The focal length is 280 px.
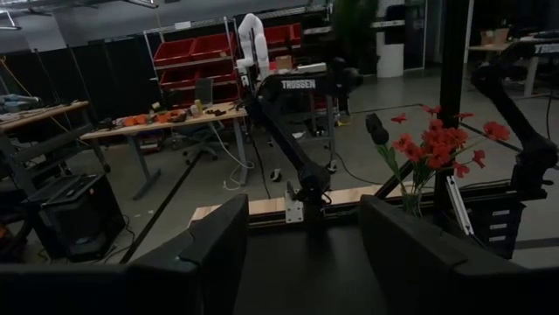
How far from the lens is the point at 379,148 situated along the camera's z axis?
0.613 metres

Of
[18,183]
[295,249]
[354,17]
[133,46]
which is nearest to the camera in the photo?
[354,17]

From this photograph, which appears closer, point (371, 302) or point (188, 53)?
point (371, 302)

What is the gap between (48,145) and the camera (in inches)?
127.80

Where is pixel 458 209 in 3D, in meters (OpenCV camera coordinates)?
(0.471, 0.130, 0.747)

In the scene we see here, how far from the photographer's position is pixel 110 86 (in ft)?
14.950

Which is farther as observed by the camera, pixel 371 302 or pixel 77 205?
pixel 77 205

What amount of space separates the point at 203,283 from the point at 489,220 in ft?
3.246

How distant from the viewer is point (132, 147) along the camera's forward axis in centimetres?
338.3

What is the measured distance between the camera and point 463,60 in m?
0.644

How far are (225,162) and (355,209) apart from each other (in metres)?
3.217

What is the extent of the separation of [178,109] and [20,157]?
163.6 cm

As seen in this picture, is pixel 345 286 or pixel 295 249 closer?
pixel 345 286

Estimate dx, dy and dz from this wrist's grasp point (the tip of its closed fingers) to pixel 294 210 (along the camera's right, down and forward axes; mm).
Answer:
(32, 137, 779)

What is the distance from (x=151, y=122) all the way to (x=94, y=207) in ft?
3.845

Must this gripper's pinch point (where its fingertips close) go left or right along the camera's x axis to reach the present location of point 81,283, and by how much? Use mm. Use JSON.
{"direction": "left", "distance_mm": 36}

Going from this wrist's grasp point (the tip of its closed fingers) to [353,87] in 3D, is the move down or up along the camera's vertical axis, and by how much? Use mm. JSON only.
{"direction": "up", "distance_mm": 179}

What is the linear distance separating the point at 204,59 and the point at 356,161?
2.916 meters

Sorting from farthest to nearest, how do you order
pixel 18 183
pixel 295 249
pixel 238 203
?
pixel 18 183 → pixel 295 249 → pixel 238 203

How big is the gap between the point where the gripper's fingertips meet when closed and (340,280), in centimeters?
59.4

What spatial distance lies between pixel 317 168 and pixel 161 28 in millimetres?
5019

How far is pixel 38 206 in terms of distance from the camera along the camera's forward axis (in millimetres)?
2155

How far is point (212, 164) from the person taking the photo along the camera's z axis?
3906 millimetres

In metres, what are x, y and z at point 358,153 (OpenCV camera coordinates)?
(0.979, -0.090, 3.585)

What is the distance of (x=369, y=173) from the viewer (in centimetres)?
306.4

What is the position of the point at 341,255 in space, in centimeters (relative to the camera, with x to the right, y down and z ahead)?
(15.0, 23.6, 70.7)

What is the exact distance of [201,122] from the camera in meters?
2.952
